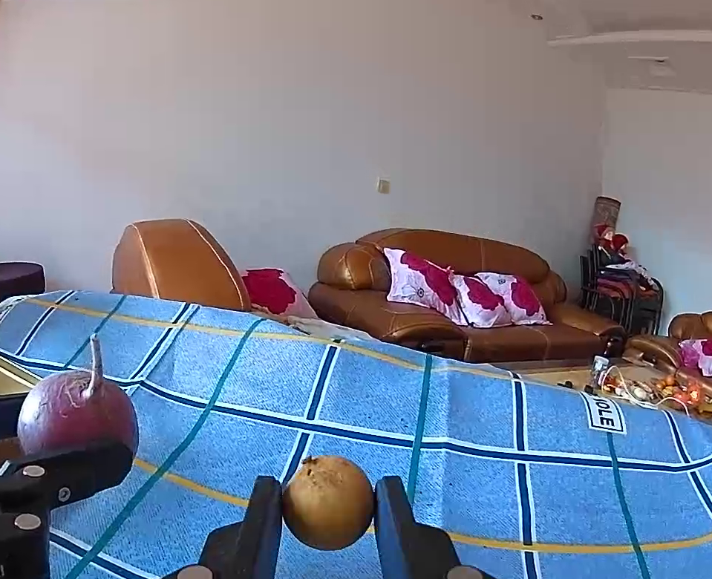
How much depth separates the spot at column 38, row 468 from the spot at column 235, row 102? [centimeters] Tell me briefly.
Looks like 228.7 cm.
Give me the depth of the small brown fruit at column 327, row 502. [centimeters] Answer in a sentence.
The small brown fruit at column 327, row 502 sits about 10.3 cm away.
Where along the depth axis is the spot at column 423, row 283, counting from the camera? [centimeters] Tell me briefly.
Estimated at 242.4 cm.
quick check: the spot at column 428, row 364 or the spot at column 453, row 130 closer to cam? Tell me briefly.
Going with the spot at column 428, row 364.
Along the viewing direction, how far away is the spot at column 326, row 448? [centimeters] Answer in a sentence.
I'd estimate 29.6 cm.
